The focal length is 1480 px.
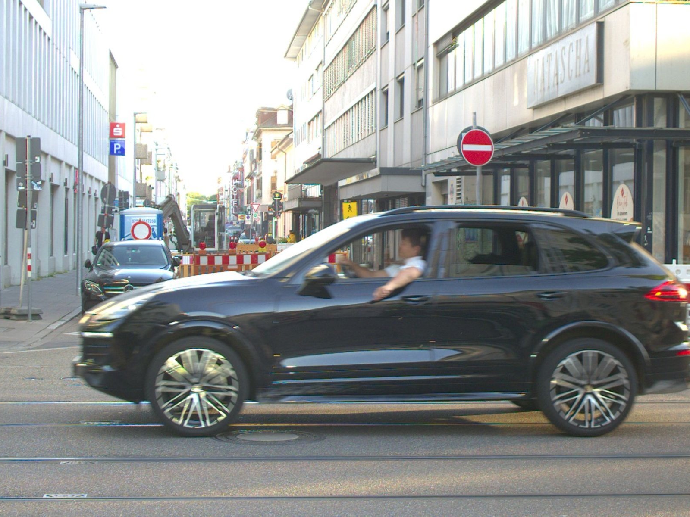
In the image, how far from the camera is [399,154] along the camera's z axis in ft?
170

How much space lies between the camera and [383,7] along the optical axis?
185ft

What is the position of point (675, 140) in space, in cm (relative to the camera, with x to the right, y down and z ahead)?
(515, -183, 2314)

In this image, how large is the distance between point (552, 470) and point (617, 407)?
153cm

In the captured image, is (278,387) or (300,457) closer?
(300,457)

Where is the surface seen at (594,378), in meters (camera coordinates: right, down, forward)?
(1.84, 0.88, 10.94)

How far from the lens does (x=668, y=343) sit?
11.3 m

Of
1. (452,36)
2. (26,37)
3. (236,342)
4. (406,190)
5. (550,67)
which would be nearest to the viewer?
(236,342)

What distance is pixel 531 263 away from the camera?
12144 mm

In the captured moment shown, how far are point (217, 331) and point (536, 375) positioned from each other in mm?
2374

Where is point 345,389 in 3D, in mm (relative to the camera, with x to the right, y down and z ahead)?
(4, 958, 10891)

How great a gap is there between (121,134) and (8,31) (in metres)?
41.6

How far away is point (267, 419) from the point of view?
10.6 metres

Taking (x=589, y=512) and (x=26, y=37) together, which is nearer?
(x=589, y=512)

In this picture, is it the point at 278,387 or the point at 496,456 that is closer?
the point at 496,456

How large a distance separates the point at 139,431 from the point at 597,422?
3.42 metres

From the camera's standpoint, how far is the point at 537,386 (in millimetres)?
10940

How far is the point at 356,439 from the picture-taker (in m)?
10.8

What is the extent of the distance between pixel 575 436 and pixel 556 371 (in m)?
0.55

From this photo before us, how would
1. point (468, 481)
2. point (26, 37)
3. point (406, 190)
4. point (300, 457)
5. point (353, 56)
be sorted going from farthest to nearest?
1. point (353, 56)
2. point (406, 190)
3. point (26, 37)
4. point (300, 457)
5. point (468, 481)

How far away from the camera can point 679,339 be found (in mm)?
11183

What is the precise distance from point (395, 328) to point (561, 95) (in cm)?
1724

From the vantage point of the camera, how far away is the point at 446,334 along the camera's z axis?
35.5 feet
